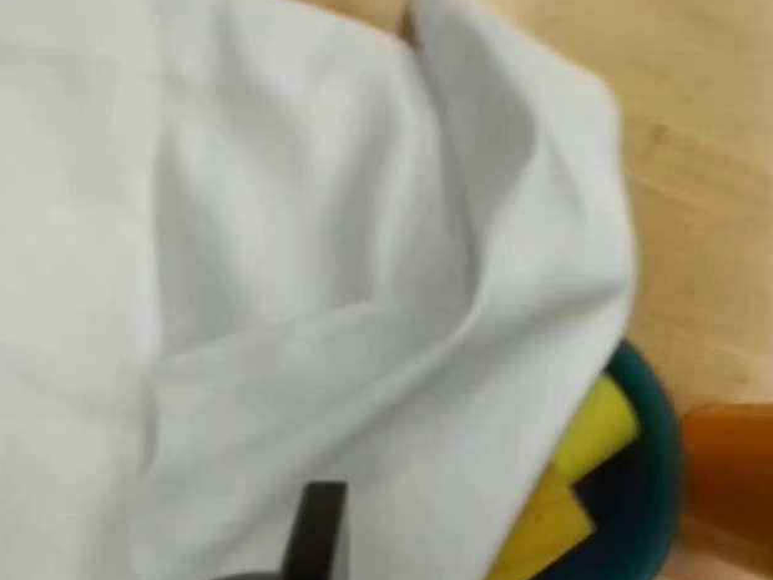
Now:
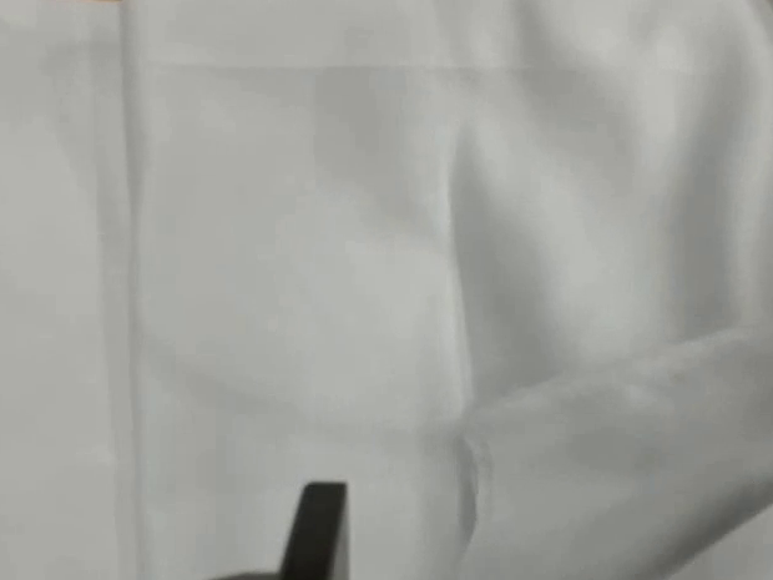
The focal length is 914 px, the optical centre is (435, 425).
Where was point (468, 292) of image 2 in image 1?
[163, 260]
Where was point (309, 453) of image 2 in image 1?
[12, 387]
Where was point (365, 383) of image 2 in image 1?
[63, 328]
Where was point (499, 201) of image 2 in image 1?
[196, 187]
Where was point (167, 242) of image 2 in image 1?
out of view
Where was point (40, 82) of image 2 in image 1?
out of view
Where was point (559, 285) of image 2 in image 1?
[242, 262]
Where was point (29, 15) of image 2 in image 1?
out of view
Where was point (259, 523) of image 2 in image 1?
out of view
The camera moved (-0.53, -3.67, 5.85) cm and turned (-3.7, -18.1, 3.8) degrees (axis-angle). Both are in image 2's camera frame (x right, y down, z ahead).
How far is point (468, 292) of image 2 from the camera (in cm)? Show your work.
Same point in image 1: (163, 260)
Lens distortion: small
Corrected for the turn = (163, 260) rotated by (3.7, 18.1, -3.8) degrees = (446, 215)
Disparity in y = 215 − 292 = -77 px
Pixels from centre = 215 − 425 = -210 px
Depth = (focal length × move down − pixels from centre × move ahead) / disparity = (914 × (-3.67) − (-210) × 5.85) / (-77) = (-3354.38 − (-1228.5)) / (-77) = -2125.88 / (-77) = 27.6 cm
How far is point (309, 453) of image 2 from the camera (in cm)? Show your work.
Same point in image 1: (12, 387)
Lens distortion: small
Corrected for the turn = (12, 387) rotated by (3.7, 18.1, -3.8) degrees = (323, 350)
Disparity in y = 350 − 453 = -103 px
Pixels from centre = 350 − 425 = -75 px
Depth = (focal length × move down − pixels from centre × move ahead) / disparity = (914 × (-3.67) − (-75) × 5.85) / (-103) = (-3354.38 − (-438.75)) / (-103) = -2915.63 / (-103) = 28.3 cm
